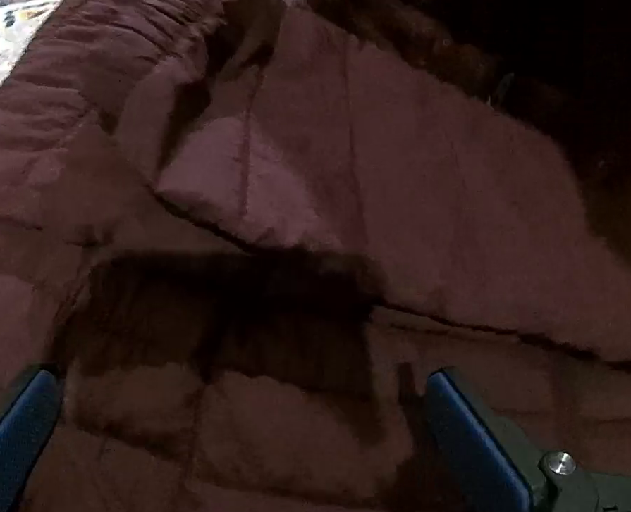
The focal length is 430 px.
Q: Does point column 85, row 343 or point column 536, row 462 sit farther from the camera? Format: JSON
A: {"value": "point column 85, row 343"}
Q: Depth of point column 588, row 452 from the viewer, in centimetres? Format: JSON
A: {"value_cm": 13.4}
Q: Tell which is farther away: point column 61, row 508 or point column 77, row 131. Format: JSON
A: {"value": "point column 77, row 131"}
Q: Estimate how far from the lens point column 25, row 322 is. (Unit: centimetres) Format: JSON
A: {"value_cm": 9.3}
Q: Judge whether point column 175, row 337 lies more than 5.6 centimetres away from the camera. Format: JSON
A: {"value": true}
